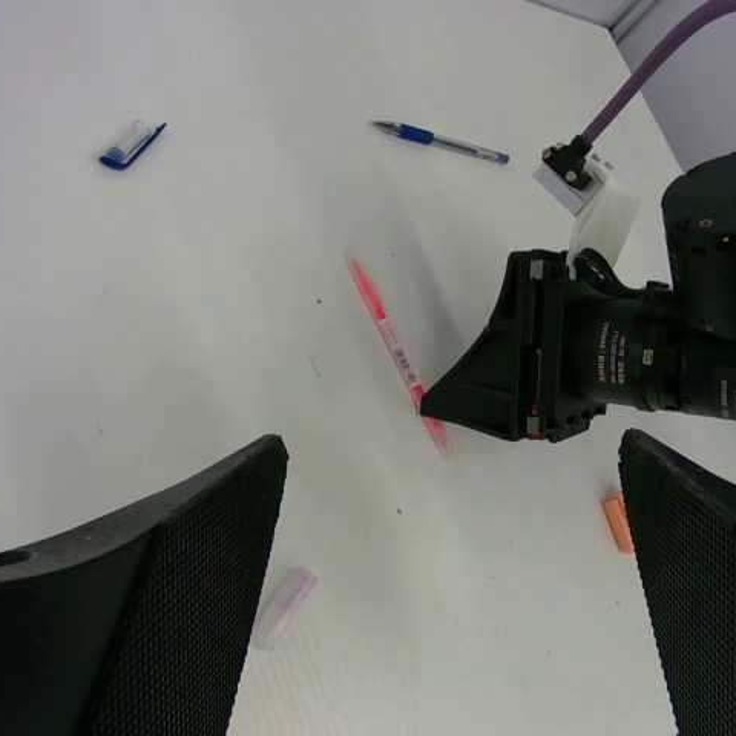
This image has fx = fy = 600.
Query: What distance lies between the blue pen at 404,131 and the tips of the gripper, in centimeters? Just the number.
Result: 38.8
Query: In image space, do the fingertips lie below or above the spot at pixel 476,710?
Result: above
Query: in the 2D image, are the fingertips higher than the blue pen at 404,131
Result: no
